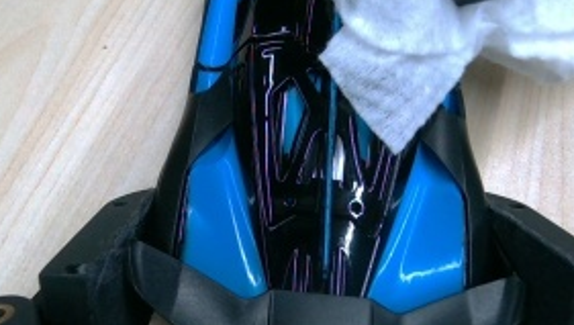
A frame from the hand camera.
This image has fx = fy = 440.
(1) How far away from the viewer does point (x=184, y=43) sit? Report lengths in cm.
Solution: 14
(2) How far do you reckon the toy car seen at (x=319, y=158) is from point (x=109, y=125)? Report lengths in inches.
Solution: 3
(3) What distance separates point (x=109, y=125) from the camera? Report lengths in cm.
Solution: 12
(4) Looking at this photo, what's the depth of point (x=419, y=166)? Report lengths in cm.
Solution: 8
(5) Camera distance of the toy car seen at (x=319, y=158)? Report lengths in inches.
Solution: 3
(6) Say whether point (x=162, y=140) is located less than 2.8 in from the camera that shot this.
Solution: no
